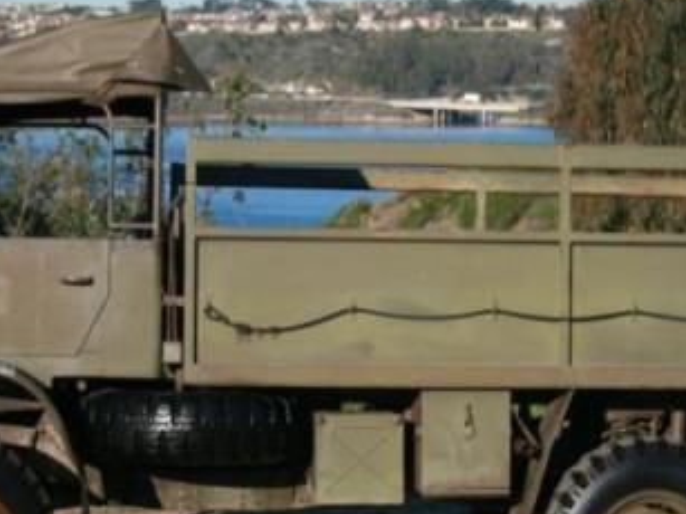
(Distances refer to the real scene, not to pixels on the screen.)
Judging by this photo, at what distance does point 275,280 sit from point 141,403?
0.86 m

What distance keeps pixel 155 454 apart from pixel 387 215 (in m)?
20.7

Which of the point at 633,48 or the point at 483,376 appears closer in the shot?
the point at 483,376

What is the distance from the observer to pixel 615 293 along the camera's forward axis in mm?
9683

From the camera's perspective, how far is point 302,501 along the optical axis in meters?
9.95

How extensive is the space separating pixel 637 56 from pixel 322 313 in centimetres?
1408

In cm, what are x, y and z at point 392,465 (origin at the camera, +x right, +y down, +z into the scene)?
(23, 99, 980)

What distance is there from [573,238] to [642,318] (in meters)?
0.51

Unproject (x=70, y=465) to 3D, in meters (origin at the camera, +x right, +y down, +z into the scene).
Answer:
(-1.26, 0.97, 9.62)

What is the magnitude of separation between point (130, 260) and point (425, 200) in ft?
45.1

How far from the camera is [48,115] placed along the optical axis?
406 inches

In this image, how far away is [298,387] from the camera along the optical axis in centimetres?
964

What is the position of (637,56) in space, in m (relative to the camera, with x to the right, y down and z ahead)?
(3.27, -2.21, 22.97)

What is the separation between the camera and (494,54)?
66.0 metres

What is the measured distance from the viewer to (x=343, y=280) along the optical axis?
9524 mm

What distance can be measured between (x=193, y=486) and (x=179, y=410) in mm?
484

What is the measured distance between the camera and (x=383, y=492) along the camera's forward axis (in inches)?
385

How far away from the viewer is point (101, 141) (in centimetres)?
1040

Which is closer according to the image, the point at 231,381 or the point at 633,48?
the point at 231,381

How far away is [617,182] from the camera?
1025cm
